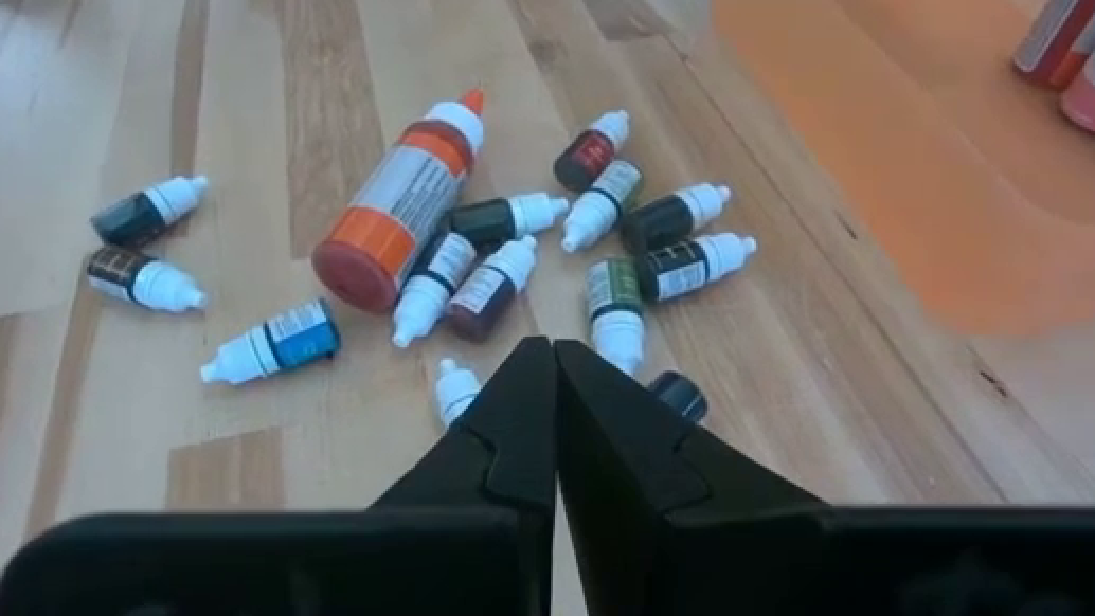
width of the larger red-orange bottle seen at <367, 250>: 3.2 centimetres
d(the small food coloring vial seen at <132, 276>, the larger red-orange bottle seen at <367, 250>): 9.3 centimetres
